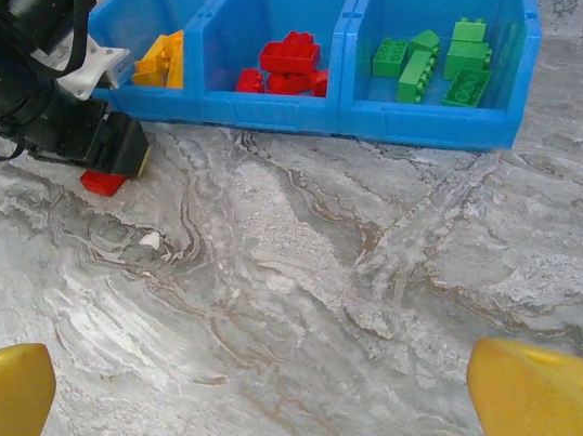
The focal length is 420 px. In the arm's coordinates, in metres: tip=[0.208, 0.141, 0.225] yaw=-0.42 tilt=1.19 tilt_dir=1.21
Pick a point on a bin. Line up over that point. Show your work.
Bin: pixel (429, 124)
Going straight down, the gripper lands: below the image
Gap right in the image ≈ 0.130 m
Gap up in the image ≈ 0.268 m
Image right, in the arm's axes = (cos(yaw), sin(yaw)) = (cos(-0.42), sin(-0.42)) = (0.913, -0.408)
Image up, in the arm's axes = (-sin(yaw), cos(yaw)) = (0.408, 0.913)
Move = gap right · image right + gap up · image up = 0.130 · (0.913, -0.408) + 0.268 · (0.408, 0.913) = (0.228, 0.192) m
Goal = tip + move = (0.208, 0.141) + (0.228, 0.192) = (0.436, 0.333) m
Distance to move = √(0.228² + 0.192²) = 0.298 m
Lined up before the move (within 0.02 m)? 0.298 ≥ 0.02, so no
